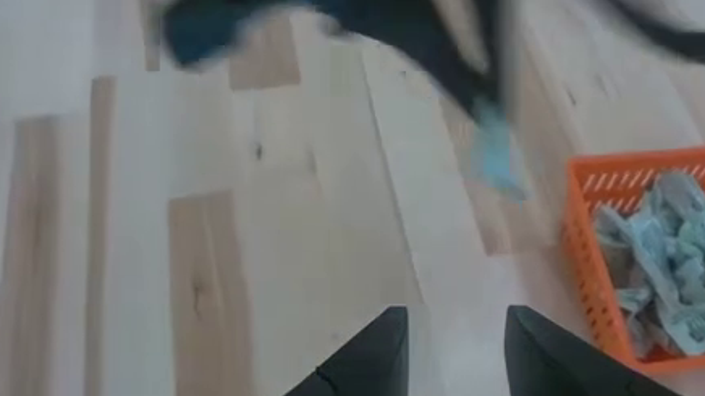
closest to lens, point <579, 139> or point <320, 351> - Point <320, 351>
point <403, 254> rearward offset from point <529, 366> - 21.9 cm
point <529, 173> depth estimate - 33.0 cm
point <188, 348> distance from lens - 28.0 cm
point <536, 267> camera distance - 29.8 cm
